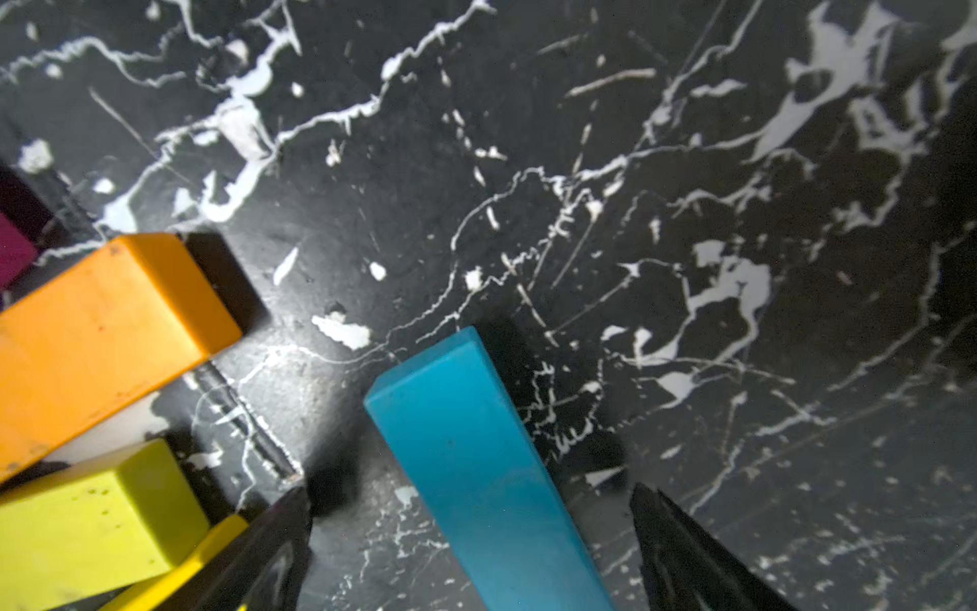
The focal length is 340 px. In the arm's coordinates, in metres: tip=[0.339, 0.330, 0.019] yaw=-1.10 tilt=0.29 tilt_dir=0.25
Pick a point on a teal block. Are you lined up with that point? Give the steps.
Teal block: at (475, 466)
Spot straight below the gripper: (476, 504)
Offset right in the image ≈ -0.001 m
Offset up in the image ≈ 0.018 m
Image right, in the arm's axes = (cos(yaw), sin(yaw)) = (cos(-1.10), sin(-1.10)) = (0.454, -0.891)
Image up, in the arm's axes = (-sin(yaw), cos(yaw)) = (0.891, 0.454)
Move = offset right * image right + offset up * image up = -0.001 * (0.454, -0.891) + 0.018 * (0.891, 0.454) = (0.016, 0.009) m
New position = tip + move = (0.339, 0.330) + (0.016, 0.009) = (0.355, 0.339) m
Length of the move = sqrt(0.016^2 + 0.009^2) = 0.018 m
Lined up (within 0.02 m)? 0.018 < 0.02, so yes
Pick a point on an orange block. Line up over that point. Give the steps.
Orange block: at (105, 338)
Spot straight below the gripper: (476, 504)
Offset right in the image ≈ -0.081 m
Offset up in the image ≈ 0.048 m
Image right, in the arm's axes = (cos(yaw), sin(yaw)) = (cos(-1.10), sin(-1.10)) = (0.454, -0.891)
Image up, in the arm's axes = (-sin(yaw), cos(yaw)) = (0.891, 0.454)
Move = offset right * image right + offset up * image up = -0.081 * (0.454, -0.891) + 0.048 * (0.891, 0.454) = (0.006, 0.094) m
New position = tip + move = (0.339, 0.330) + (0.006, 0.094) = (0.345, 0.424) m
Length of the move = sqrt(0.006^2 + 0.094^2) = 0.094 m
Already lined up (within 0.02 m)? 0.094 >= 0.02, so no
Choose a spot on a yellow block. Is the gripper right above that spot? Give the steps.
Yellow block: at (89, 522)
Spot straight below the gripper: (476, 504)
Offset right in the image ≈ -0.093 m
Offset up in the image ≈ 0.005 m (measured parallel to the ground, though from here the point appears below the landing spot)
Image right, in the arm's axes = (cos(yaw), sin(yaw)) = (cos(-1.10), sin(-1.10)) = (0.454, -0.891)
Image up, in the arm's axes = (-sin(yaw), cos(yaw)) = (0.891, 0.454)
Move = offset right * image right + offset up * image up = -0.093 * (0.454, -0.891) + 0.005 * (0.891, 0.454) = (-0.038, 0.085) m
New position = tip + move = (0.339, 0.330) + (-0.038, 0.085) = (0.301, 0.415) m
Length of the move = sqrt((-0.038)^2 + 0.085^2) = 0.093 m
Lined up (within 0.02 m)? 0.093 >= 0.02, so no
